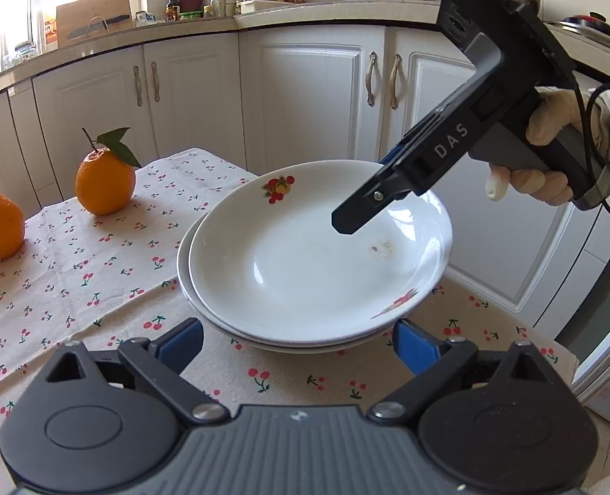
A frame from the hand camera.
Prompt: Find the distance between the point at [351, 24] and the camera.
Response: 63.2 centimeters.

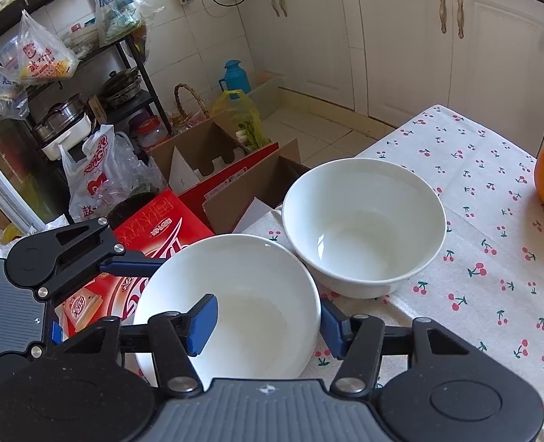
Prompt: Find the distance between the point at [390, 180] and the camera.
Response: 20.5 centimeters.

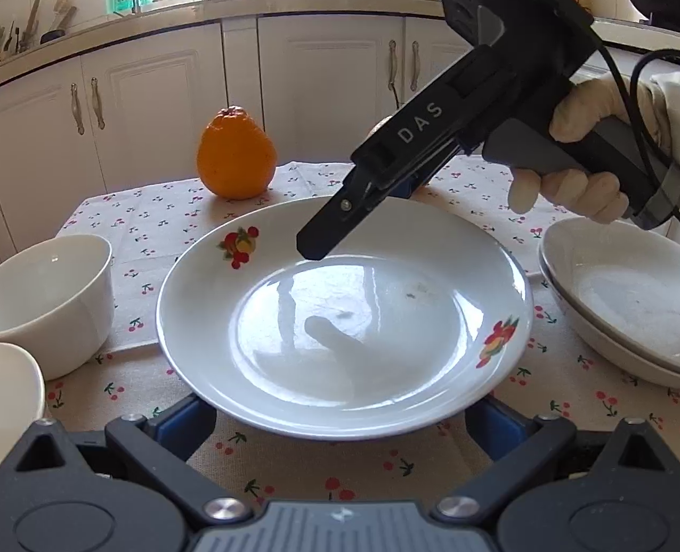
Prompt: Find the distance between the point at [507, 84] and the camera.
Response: 14.8 centimeters.

